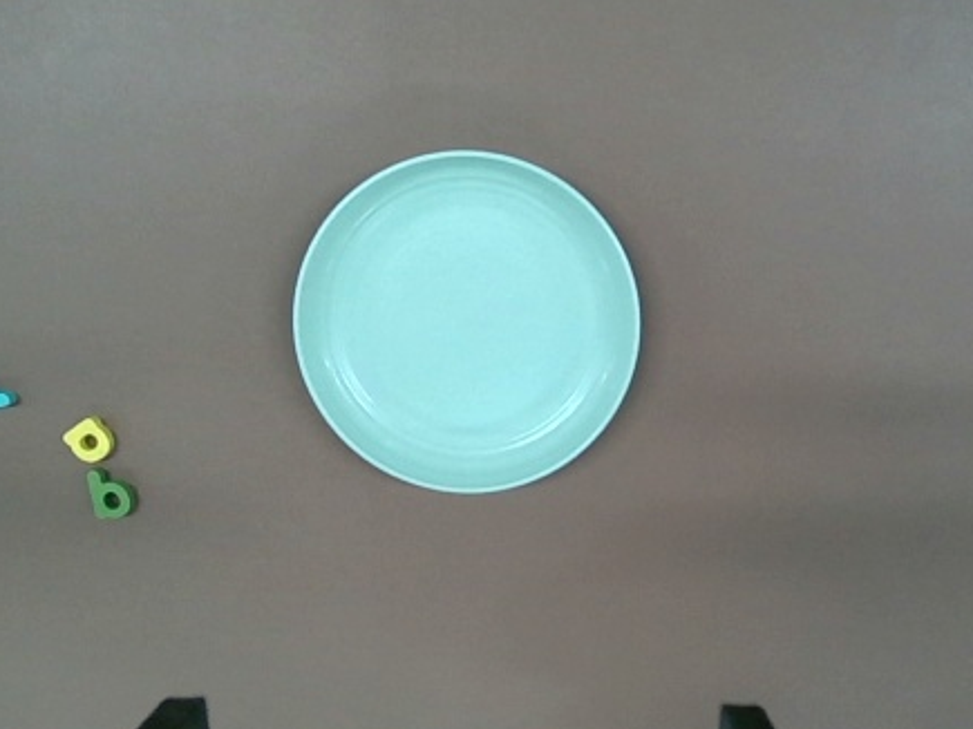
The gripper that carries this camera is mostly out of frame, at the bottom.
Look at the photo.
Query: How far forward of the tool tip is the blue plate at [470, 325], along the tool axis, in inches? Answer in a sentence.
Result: The forward offset of the blue plate at [470, 325] from the gripper's fingertips along the gripper's pointing direction is 14.2 inches.
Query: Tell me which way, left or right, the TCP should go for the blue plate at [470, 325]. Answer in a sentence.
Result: Horizontally, the blue plate at [470, 325] is offset from the gripper to the left.
